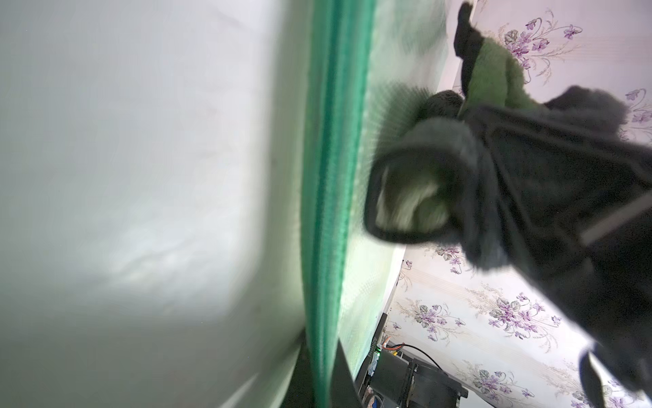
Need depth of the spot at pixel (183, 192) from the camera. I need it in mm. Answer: around 36 mm
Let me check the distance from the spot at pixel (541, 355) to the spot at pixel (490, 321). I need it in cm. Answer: around 12.8 cm
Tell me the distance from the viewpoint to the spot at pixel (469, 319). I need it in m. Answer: around 0.648 m
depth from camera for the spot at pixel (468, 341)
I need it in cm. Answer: around 66.2 cm
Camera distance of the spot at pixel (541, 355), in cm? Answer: around 58.8 cm
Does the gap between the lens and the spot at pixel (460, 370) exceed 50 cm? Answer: yes
